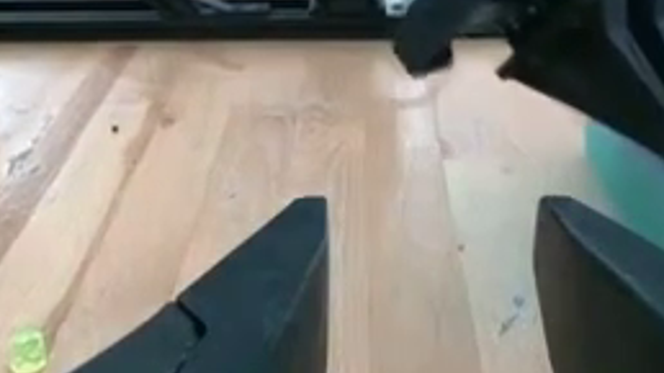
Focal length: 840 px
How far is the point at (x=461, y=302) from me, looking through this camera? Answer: about 0.40 meters
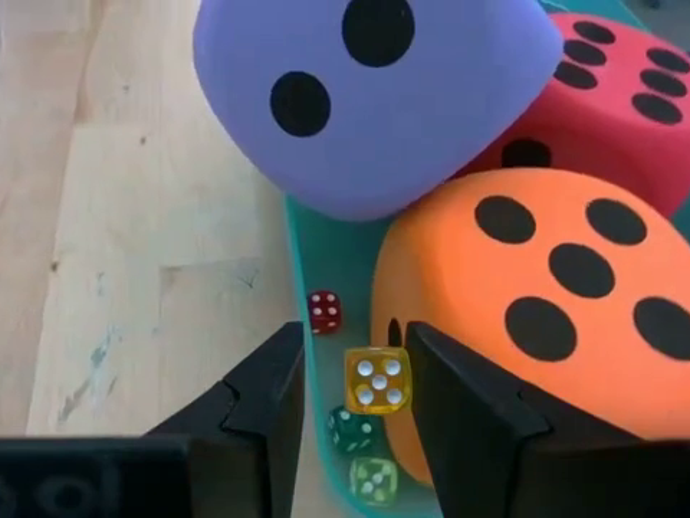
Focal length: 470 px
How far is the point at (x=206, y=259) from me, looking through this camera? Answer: about 0.21 meters
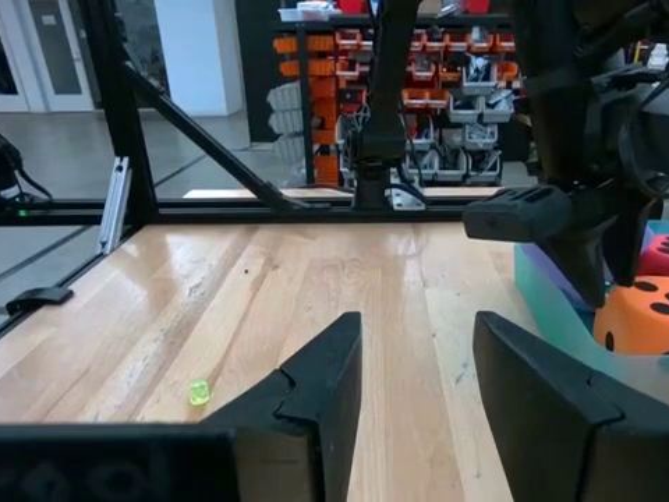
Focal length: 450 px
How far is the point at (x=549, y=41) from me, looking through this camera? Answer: about 0.24 meters
